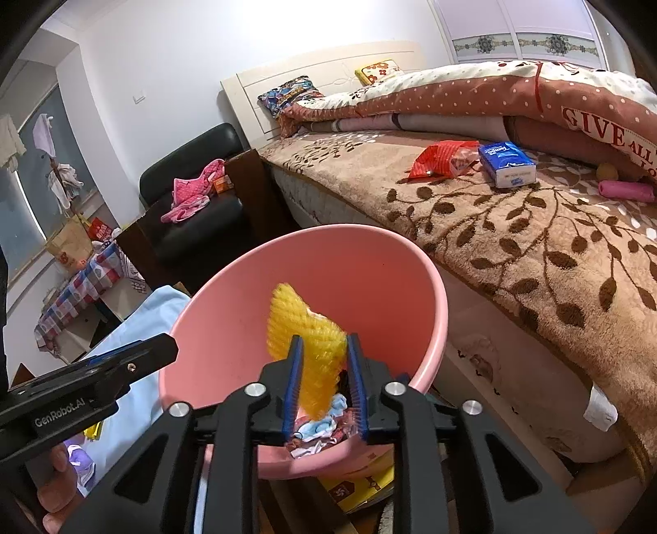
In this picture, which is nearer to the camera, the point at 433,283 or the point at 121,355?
the point at 121,355

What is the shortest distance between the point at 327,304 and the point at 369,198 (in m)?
0.177

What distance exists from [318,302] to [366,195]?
0.612ft

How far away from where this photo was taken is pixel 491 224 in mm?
197

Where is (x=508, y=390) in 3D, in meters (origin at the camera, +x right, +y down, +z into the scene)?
(0.211, 0.129, 0.216)

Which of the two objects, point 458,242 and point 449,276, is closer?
point 458,242

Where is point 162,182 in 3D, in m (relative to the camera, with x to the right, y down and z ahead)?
(-1.115, -0.659, 1.367)

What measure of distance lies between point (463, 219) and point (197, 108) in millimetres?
1965

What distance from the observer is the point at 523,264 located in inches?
6.33

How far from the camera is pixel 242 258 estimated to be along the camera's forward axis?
25.5 centimetres

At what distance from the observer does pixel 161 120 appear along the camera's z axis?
1.291 metres

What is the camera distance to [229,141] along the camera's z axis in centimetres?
144.0

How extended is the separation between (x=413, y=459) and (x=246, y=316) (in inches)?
9.44

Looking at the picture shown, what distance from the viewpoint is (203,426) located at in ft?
0.209

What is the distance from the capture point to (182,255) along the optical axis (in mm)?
1177

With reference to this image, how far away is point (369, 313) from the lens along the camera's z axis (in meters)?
0.263

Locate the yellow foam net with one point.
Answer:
(306, 328)

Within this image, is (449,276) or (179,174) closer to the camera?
(449,276)

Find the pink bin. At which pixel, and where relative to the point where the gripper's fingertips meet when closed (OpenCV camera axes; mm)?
(427, 287), offset (65, -31, 27)
